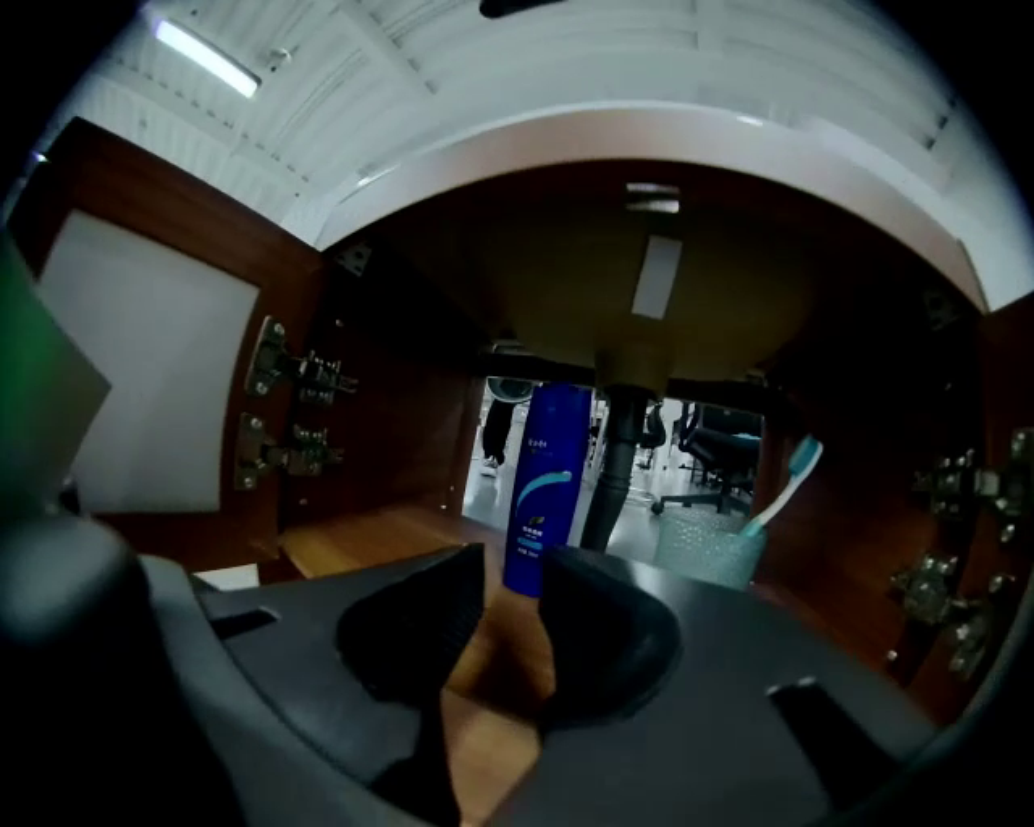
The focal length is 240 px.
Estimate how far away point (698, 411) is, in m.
1.276
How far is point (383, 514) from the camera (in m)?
0.297
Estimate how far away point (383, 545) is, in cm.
22.6
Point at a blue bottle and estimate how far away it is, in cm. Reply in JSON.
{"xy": [546, 483], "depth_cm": 18.9}
